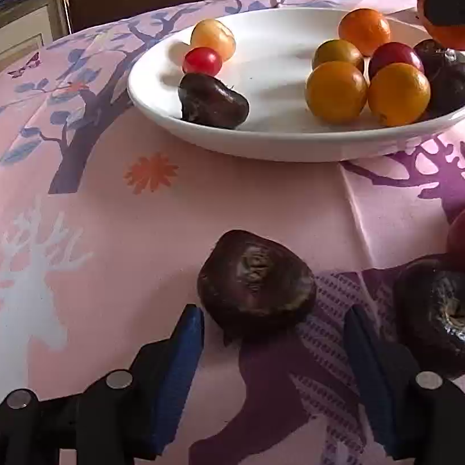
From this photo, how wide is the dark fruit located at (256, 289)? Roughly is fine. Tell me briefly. 4 cm wide.
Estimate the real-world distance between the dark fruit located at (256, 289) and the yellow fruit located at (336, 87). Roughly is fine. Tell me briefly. 12 cm
